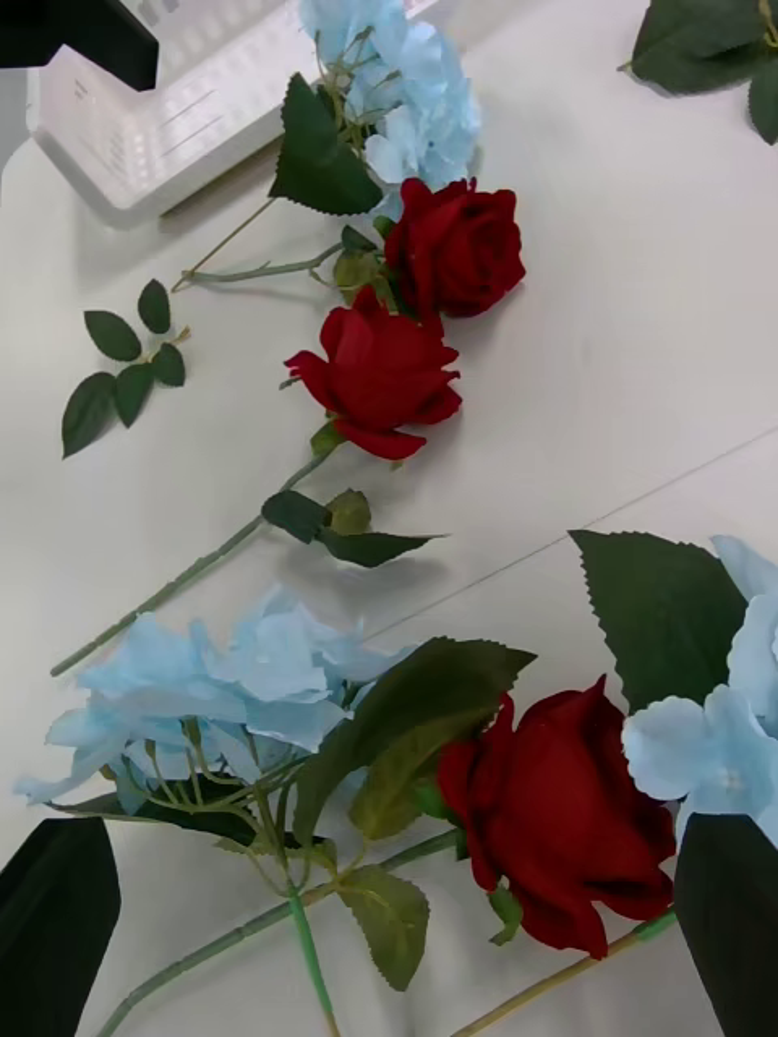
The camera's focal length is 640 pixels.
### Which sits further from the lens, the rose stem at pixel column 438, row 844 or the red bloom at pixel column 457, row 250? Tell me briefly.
The red bloom is farther.

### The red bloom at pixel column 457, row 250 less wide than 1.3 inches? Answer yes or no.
No.

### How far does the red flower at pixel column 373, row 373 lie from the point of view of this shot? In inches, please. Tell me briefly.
About 12.7 inches.

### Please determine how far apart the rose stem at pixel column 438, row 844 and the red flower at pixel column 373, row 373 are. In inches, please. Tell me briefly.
Just about 8.7 inches.

